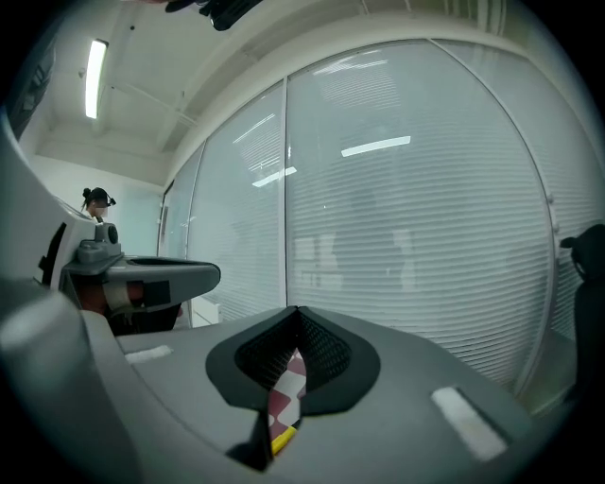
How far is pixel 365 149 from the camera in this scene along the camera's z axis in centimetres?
42.6

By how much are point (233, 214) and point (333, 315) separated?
780mm

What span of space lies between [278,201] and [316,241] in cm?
24.0

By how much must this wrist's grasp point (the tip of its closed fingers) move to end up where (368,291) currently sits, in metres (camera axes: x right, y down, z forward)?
(0.203, 0.104, 0.289)

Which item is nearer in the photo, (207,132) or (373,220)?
(373,220)

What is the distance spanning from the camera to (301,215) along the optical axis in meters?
0.531

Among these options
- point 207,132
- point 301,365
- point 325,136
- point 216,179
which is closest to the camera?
point 301,365

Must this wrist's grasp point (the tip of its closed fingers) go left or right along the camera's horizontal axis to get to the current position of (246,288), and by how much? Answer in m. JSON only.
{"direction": "left", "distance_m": 0.266}

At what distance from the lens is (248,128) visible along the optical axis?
781mm

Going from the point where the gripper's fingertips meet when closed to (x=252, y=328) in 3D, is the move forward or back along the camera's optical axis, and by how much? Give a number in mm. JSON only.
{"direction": "back", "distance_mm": 36}

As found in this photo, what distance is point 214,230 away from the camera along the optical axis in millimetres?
811

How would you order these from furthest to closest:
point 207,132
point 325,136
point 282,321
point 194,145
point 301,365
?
point 194,145
point 207,132
point 325,136
point 301,365
point 282,321

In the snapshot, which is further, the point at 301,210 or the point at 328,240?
the point at 301,210

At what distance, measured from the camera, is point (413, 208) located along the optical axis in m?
0.348

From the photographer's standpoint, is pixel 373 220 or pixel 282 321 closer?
pixel 282 321

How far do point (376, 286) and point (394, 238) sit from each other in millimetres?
151

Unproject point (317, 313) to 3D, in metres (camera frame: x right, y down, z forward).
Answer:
(0.010, 0.051, 0.092)

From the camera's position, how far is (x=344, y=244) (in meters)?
0.444

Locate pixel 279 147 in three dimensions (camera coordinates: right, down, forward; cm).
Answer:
(-11.5, -44.3, 61.6)

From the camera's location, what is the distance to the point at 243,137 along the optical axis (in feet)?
2.583

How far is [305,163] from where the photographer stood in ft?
1.773

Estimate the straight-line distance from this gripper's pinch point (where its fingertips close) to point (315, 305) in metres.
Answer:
0.412

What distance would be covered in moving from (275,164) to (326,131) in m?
0.268

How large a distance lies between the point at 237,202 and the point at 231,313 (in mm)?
607

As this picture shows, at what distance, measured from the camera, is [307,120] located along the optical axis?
0.557 m

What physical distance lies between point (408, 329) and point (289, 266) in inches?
17.78

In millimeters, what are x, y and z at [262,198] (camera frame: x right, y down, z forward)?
(-189, -188, 633)
